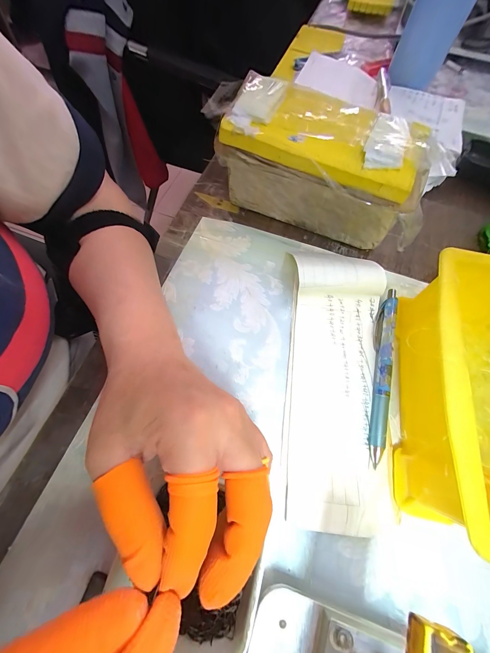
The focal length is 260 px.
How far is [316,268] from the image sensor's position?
0.739 ft

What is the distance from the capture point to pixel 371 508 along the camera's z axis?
0.177m

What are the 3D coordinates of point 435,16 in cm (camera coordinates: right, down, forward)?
(22.2, -36.2, 30.5)

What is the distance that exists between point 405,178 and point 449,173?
166 millimetres

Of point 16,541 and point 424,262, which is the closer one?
point 16,541

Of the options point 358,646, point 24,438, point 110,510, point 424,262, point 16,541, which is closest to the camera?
point 110,510

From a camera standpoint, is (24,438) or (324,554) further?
(24,438)

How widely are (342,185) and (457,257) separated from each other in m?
0.096

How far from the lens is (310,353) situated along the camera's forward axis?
22.2 cm

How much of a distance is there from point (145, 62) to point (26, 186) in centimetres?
57.5

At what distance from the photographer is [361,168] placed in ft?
0.622

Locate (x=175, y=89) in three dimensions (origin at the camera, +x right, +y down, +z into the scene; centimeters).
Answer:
(-14.6, -49.6, 54.8)

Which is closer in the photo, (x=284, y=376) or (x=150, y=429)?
(x=150, y=429)

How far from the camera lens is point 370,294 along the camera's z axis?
234 millimetres

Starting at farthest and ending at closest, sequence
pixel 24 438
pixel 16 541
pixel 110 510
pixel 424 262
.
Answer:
pixel 424 262 > pixel 24 438 > pixel 16 541 > pixel 110 510

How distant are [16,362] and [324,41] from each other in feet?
2.299

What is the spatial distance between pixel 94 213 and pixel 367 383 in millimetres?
256

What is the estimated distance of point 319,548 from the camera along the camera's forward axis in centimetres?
17.4

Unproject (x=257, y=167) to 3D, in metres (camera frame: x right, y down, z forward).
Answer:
(0.011, -0.141, 0.232)

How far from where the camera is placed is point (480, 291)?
18.7cm

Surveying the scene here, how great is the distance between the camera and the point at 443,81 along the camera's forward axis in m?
0.413

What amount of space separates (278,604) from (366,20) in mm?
812

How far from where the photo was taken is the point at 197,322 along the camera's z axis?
0.232m
